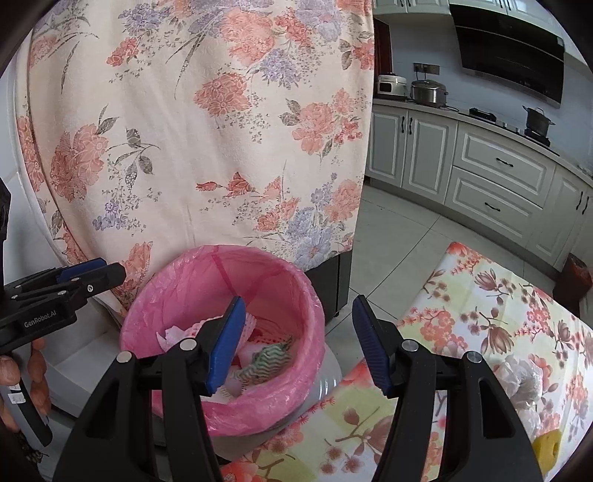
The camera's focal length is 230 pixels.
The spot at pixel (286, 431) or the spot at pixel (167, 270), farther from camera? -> I'd go with the spot at pixel (167, 270).
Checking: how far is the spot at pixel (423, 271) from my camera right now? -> 112.8 centimetres.
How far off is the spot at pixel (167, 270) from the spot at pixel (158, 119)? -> Best guess: 21.7 centimetres.
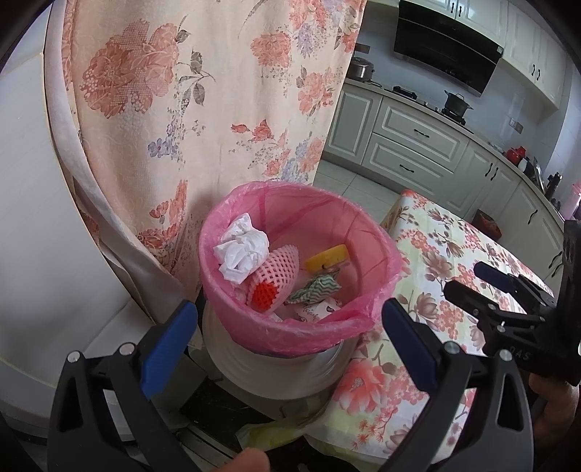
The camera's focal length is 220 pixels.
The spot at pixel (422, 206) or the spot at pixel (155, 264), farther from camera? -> I'd go with the spot at pixel (422, 206).
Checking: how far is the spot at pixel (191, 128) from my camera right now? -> 24.5 centimetres.
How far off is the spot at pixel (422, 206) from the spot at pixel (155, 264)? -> Best guess: 59.0 centimetres.
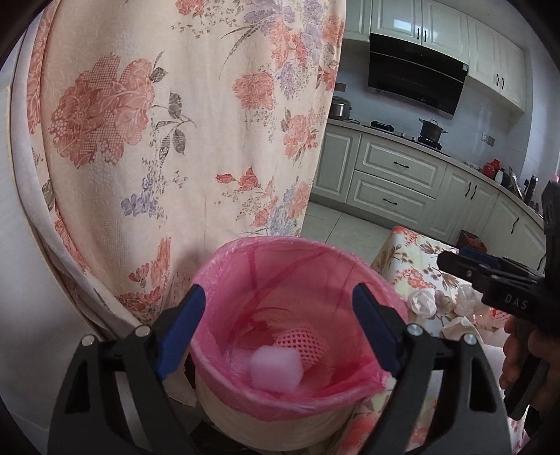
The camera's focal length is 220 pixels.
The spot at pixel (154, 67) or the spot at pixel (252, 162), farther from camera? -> I'd go with the spot at pixel (252, 162).
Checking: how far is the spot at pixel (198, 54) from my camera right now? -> 17.8 centimetres.
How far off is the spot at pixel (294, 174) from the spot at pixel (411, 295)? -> Best guess: 40.3 centimetres.
